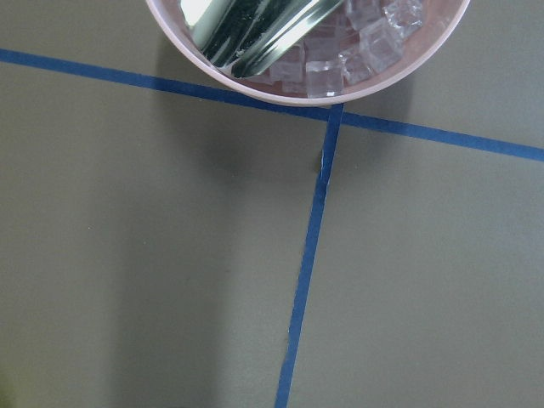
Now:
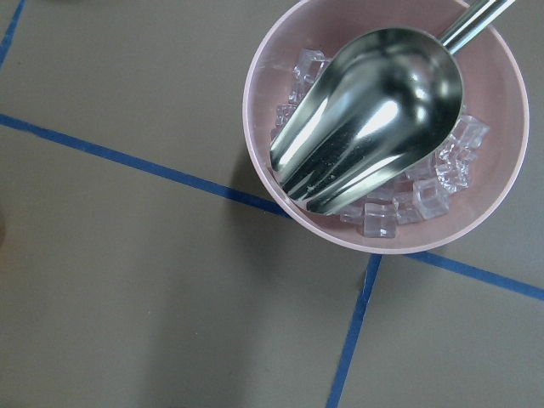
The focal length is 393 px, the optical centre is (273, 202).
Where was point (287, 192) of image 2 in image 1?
[210, 59]
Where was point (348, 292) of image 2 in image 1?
[304, 177]
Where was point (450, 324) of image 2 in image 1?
[419, 195]
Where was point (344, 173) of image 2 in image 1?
[270, 27]
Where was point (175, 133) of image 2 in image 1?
[82, 21]
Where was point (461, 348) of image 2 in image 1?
[433, 219]
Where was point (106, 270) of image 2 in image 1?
[33, 189]
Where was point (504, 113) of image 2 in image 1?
out of view
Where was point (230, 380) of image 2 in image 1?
[189, 286]
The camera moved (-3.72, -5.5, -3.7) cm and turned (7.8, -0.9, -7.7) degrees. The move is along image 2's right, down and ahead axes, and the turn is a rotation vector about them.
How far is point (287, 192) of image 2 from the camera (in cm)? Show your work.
Match in image 1: (210, 59)
Lens distortion: small
Without the rotation = (210, 59) rotated by (-7.8, 0.9, 7.7) degrees = (234, 111)
Shift in y = 111 - 192 = -81 px
Pixels from centre = 111 - 202 = -91 px
Depth = (focal length × move down - pixels from centre × move ahead) / shift = (393 × (-5.5) - (-91) × (-3.7)) / (-81) = (-2161.5 - 336.7) / (-81) = -2498.2 / (-81) = 30.8 cm
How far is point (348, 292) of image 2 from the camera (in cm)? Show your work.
Match in image 1: (304, 177)
Lens distortion: small
Without the rotation = (304, 177) rotated by (-7.8, 0.9, 7.7) degrees = (310, 235)
Shift in y = 235 - 292 = -57 px
Pixels from centre = 235 - 202 = 33 px
Depth = (focal length × move down - pixels from centre × move ahead) / shift = (393 × (-5.5) - 33 × (-3.7)) / (-57) = (-2161.5 - (-122.1)) / (-57) = -2039.4 / (-57) = 35.8 cm
